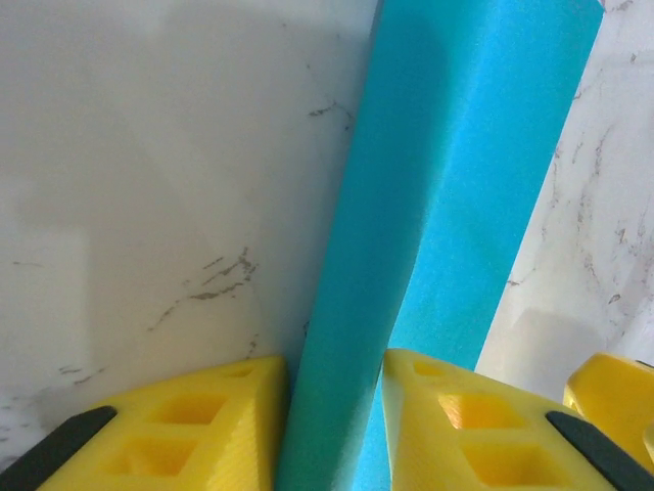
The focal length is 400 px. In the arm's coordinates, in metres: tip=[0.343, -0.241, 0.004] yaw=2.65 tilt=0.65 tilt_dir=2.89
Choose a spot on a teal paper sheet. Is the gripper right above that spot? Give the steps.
Teal paper sheet: at (473, 113)
Going straight down, the gripper lands at: (329, 368)
Gap right in the image ~ 0.046 m
Gap up in the image ~ 0.056 m
Image right, in the arm's axes = (cos(yaw), sin(yaw)) = (cos(2.65), sin(2.65)) = (-0.882, 0.472)
Image up, in the arm's axes = (-sin(yaw), cos(yaw)) = (-0.472, -0.882)
Move = gap right * image right + gap up * image up = 0.046 * (-0.882, 0.472) + 0.056 * (-0.472, -0.882) = (-0.067, -0.028) m
Target = tip + move = (0.343, -0.241) + (-0.067, -0.028) = (0.276, -0.269) m
Distance to move = sqrt((-0.067)**2 + (-0.028)**2) = 0.073 m
Lined up (within 0.02 m)? 0.073 >= 0.02, so no
